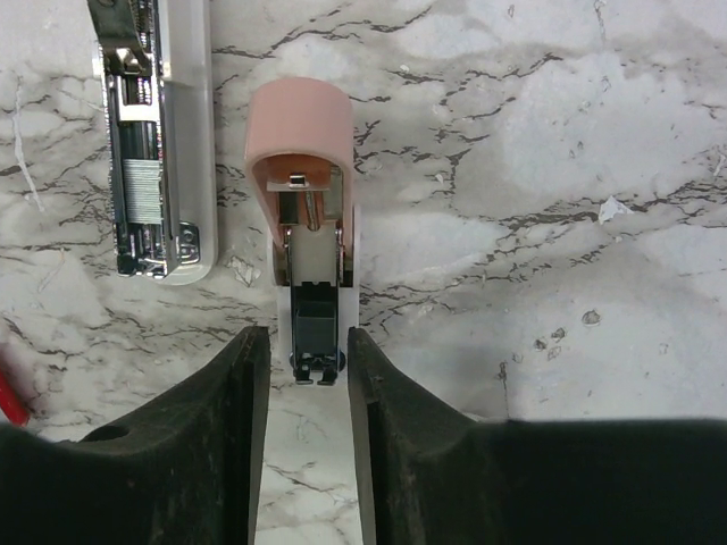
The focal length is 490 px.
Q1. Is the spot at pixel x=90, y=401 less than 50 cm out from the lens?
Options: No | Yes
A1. Yes

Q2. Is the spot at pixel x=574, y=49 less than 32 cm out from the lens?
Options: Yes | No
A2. Yes

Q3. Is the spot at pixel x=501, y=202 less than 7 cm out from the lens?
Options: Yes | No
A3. No

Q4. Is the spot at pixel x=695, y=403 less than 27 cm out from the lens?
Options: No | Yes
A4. Yes

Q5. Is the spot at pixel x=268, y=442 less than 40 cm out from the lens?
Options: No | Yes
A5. Yes

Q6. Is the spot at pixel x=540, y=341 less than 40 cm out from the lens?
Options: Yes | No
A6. Yes

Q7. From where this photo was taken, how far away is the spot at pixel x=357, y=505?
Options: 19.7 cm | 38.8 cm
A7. 19.7 cm

